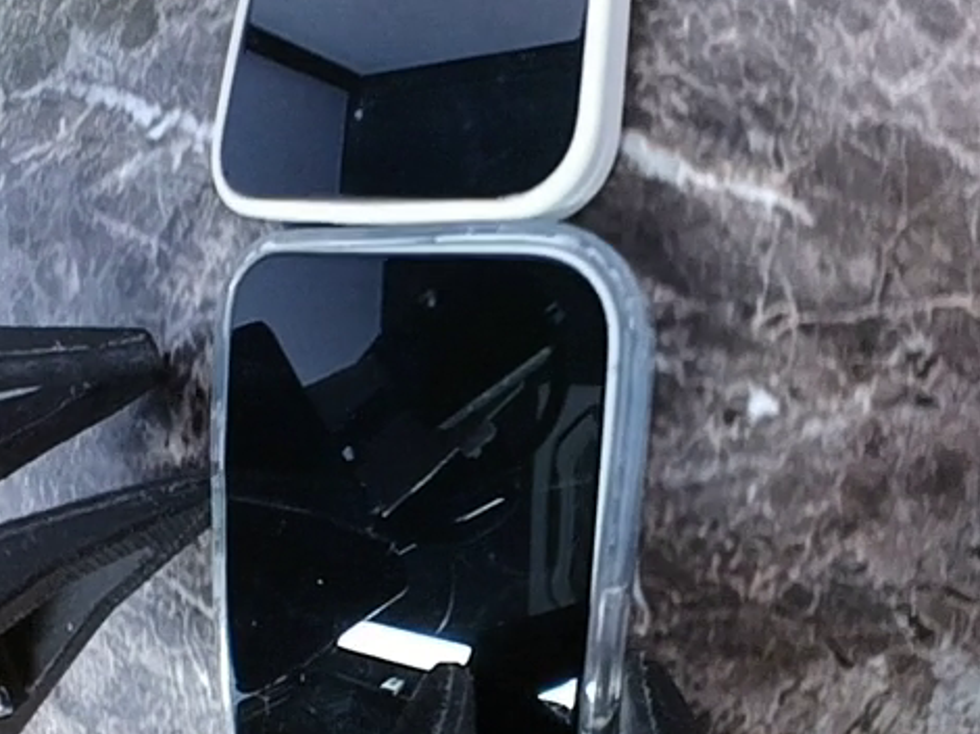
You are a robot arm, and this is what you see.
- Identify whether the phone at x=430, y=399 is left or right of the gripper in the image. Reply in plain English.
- Left, as far as I can tell.
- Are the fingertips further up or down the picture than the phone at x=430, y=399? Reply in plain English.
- In the picture, the fingertips appear further down.
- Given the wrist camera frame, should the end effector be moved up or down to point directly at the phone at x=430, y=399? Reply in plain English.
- It has to go up to point at the phone at x=430, y=399.
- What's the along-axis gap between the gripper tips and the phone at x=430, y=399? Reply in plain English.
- 2.3 cm ahead.
